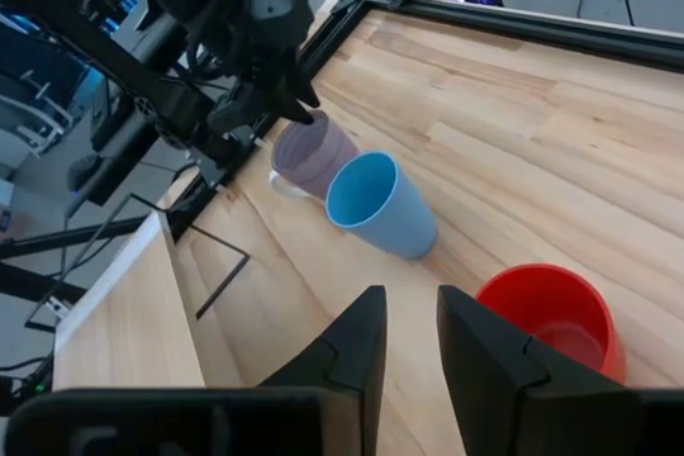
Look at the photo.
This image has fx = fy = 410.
If a robot used the red mug at x=537, y=295's position as its estimate of where the pale purple mug at x=314, y=147 is, which way would that estimate be off in the image, right or left? right
Viewing this image upside down (turned, not mirrored), which side of the red mug at x=537, y=295 is the pale purple mug at x=314, y=147 on, left or right? right
